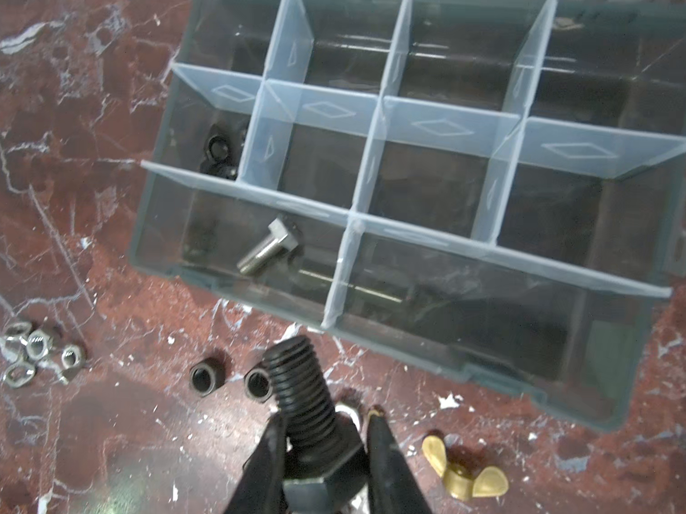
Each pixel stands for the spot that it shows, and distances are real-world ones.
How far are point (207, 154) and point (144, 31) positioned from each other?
152 mm

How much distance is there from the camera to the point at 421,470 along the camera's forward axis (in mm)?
212

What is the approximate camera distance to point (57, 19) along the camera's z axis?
11.46 inches

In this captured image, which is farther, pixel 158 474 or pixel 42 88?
pixel 42 88

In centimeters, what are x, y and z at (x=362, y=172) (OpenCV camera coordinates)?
(1.0, -4.4, 17.0)

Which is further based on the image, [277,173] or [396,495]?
[277,173]

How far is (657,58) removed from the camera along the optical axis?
18.3 cm

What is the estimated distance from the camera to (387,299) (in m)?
0.220

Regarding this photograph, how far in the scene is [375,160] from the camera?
20.0 cm

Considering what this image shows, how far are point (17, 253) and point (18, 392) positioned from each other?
0.125m

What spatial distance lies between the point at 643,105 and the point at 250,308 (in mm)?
283

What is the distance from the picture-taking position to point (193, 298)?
0.813 feet

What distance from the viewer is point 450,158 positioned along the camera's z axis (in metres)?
0.218

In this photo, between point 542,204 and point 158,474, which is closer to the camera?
point 542,204

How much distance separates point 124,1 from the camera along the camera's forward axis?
10.93 inches

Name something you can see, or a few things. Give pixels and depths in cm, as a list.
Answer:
- black screw (304, 396): 8.4 cm

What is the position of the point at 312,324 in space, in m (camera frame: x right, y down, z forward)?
(-0.019, 0.037, 0.178)

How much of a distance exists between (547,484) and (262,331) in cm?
20.8
